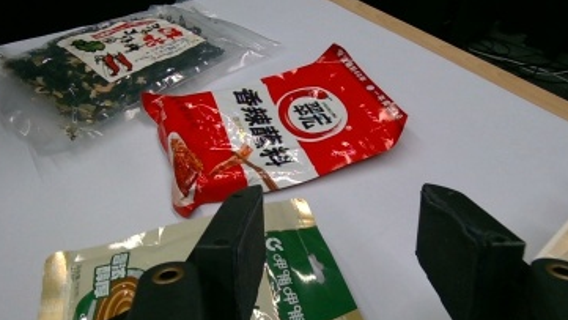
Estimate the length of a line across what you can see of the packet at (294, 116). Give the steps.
True size ≈ 20.8 cm
Edges: (168, 154), (382, 91)
Size in pixels = sqrt((382 - 168)^2 + (154 - 91)^2) = 223 px
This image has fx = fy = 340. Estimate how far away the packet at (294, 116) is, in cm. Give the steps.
Distance = focal length * true size / size in pixels = 340 * 20.8 / 223 = 31.7 cm
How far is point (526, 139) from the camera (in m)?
0.335
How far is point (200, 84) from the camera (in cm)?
36.7
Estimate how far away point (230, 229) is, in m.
0.076
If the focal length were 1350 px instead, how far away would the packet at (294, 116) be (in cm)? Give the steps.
Distance = focal length * true size / size in pixels = 1350 * 20.8 / 223 = 125.9 cm
